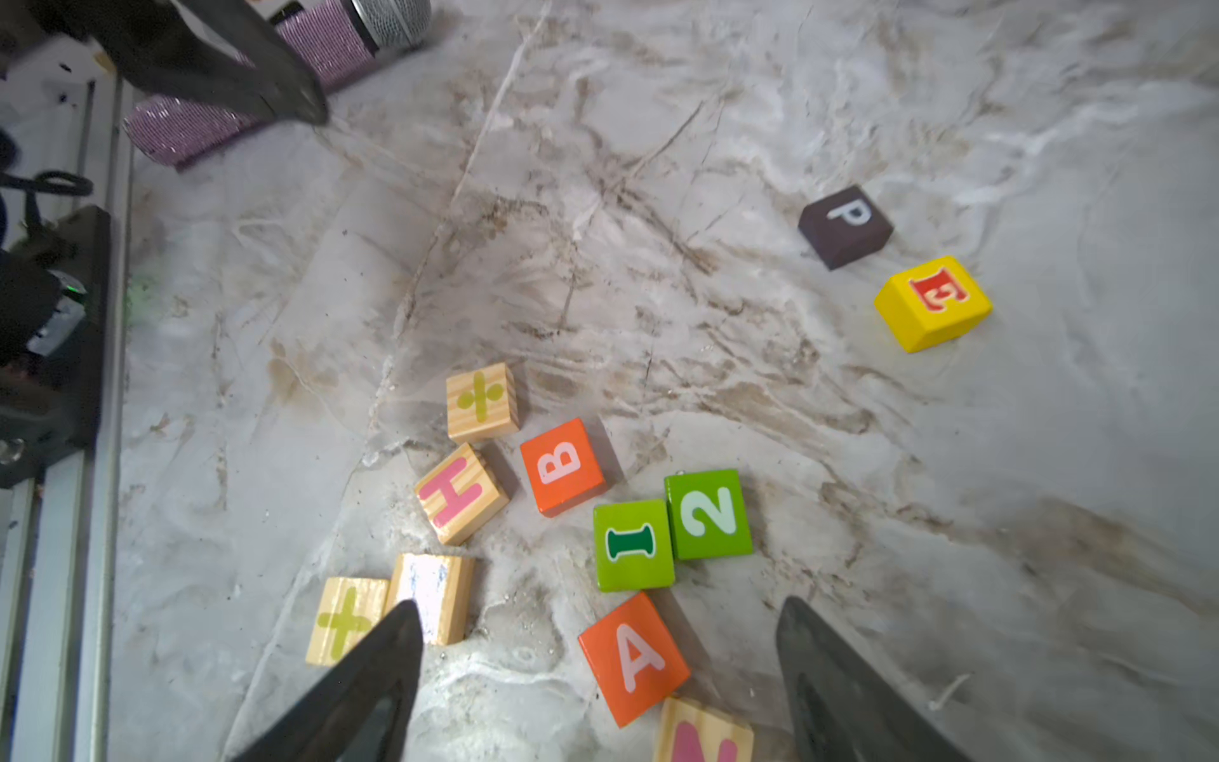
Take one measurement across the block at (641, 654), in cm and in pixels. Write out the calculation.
Physical size ≈ 2.9 cm
Edge pixels: (597, 680), (671, 637)
Apparent size = √((671 - 597)² + (680 - 637)²) = 86 px
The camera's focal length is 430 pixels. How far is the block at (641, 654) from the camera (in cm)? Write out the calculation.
Distance from the camera = focal length · physical size / apparent size = 430 · 2.9 / 86 = 14.5 cm
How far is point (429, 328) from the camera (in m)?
0.24
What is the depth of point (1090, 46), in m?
0.24
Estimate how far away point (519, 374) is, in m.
0.22
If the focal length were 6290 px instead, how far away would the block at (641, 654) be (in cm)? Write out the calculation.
Distance from the camera = focal length · physical size / apparent size = 6290 · 2.9 / 86 = 212.1 cm
